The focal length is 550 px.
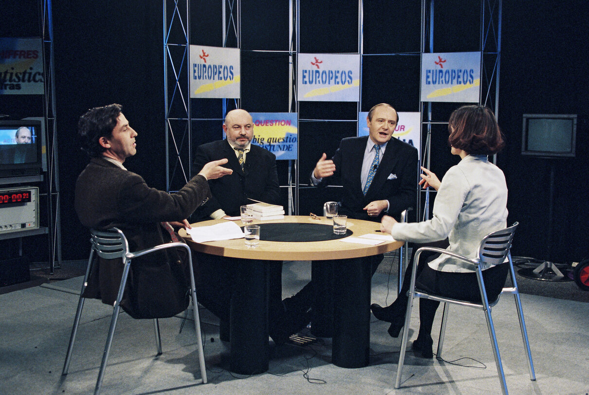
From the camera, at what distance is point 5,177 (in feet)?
16.2

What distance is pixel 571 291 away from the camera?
4.85 meters

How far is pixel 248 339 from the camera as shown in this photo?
3.00m

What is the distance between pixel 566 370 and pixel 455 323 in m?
0.92

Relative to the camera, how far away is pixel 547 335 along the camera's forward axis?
3.72 meters

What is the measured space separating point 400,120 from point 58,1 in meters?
3.72

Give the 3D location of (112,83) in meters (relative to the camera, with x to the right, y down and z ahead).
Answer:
(-1.90, -1.19, 5.75)

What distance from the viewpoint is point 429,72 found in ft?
18.9

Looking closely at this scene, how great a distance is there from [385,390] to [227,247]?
109 centimetres

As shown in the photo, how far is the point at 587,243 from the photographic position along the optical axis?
577 cm

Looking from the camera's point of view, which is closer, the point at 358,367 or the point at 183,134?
the point at 358,367

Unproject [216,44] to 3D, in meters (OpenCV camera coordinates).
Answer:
(-0.87, -1.72, 6.20)

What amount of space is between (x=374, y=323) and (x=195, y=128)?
126 inches

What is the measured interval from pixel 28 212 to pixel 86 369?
246 cm

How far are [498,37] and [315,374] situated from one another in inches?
166

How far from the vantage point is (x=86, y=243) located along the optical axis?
5918 mm

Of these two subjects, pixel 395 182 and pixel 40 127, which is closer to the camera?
pixel 395 182

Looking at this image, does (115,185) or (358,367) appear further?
(358,367)

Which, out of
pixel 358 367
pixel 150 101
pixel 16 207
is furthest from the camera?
pixel 150 101

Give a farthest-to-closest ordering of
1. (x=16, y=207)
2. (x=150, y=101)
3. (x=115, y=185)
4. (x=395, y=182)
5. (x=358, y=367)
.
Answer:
(x=150, y=101) > (x=16, y=207) > (x=395, y=182) > (x=358, y=367) > (x=115, y=185)

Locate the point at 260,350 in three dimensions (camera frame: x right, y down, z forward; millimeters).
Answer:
(-186, 842, 3037)

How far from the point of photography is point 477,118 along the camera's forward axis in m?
2.71

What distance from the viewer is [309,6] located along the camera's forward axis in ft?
20.5
